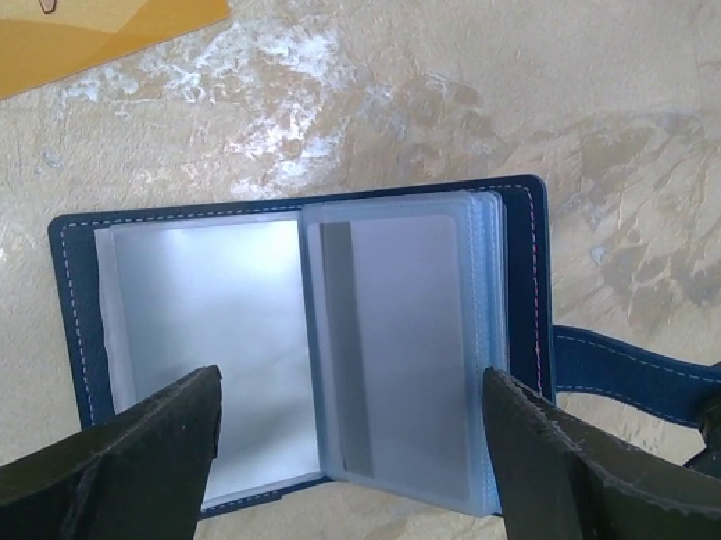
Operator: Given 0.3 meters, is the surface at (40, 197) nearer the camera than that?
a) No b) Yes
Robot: b
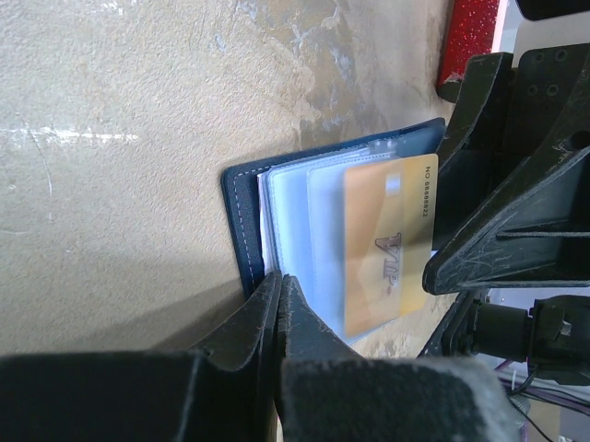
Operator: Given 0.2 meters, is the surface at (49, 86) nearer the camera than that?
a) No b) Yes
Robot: b
